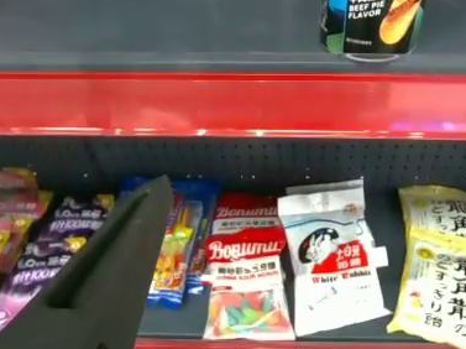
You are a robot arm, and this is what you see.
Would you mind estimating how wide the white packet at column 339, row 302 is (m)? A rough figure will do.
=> 0.13 m
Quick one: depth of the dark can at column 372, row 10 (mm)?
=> 234 mm
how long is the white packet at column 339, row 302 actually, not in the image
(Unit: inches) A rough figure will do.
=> 8 in
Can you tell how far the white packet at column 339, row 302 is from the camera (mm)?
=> 587 mm
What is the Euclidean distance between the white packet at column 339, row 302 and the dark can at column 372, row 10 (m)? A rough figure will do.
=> 0.43 m
